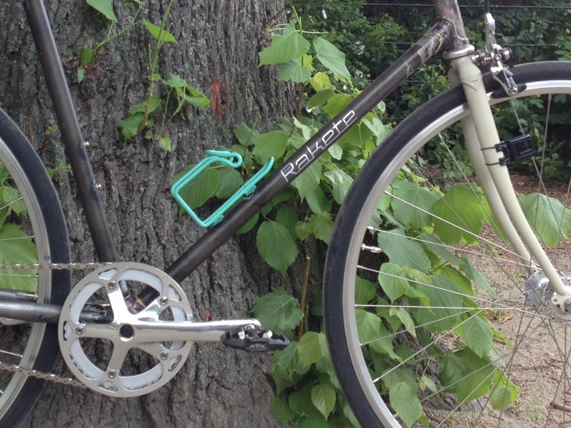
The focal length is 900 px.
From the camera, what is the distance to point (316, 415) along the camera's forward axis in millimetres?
2326

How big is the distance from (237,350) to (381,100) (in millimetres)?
736

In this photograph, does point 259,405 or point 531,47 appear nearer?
point 259,405

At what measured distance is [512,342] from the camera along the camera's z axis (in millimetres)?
2901

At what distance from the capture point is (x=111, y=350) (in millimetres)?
2171

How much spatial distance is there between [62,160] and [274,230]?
22.1 inches

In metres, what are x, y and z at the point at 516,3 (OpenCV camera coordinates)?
(1.67, -1.54, 6.63)

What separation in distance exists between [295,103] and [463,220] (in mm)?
558

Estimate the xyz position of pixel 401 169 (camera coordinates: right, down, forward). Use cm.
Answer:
(28, -11, 226)

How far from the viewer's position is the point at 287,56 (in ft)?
7.38

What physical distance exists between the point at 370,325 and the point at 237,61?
76cm

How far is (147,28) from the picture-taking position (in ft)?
7.21

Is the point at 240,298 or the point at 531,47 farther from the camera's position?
the point at 531,47

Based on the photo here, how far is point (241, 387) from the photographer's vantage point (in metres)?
2.34

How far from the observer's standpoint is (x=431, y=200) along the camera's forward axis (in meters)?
2.33

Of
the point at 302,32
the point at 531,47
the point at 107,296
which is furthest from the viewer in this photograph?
the point at 531,47

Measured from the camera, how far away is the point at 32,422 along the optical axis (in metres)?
2.24

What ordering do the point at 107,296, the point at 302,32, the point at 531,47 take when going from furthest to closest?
1. the point at 531,47
2. the point at 302,32
3. the point at 107,296

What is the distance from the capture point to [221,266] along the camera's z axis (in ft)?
7.66

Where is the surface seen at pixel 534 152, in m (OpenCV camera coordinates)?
(0.57, -0.15, 2.14)

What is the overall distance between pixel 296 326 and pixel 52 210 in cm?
72

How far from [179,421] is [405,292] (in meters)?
0.64
